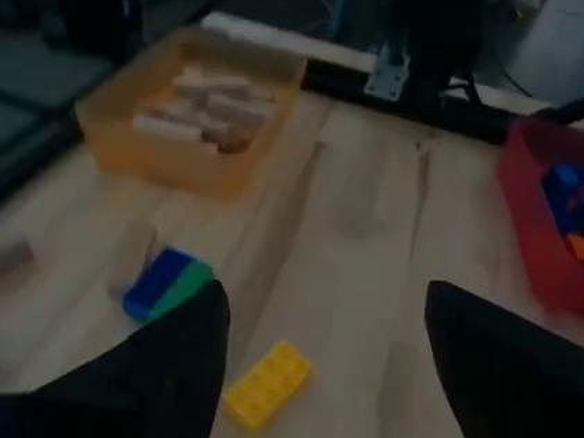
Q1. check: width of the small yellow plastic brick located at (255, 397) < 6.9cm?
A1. Yes.

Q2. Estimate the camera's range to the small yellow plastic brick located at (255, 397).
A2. The camera is 0.311m from the small yellow plastic brick located at (255, 397).

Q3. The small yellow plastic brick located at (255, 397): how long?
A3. Around 0.065m long.

